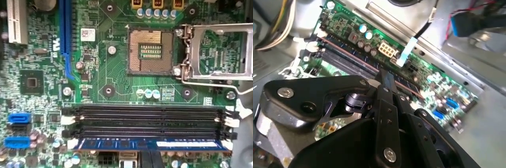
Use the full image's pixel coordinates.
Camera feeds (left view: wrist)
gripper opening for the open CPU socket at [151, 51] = 4 centimetres
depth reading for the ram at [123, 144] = 20 centimetres
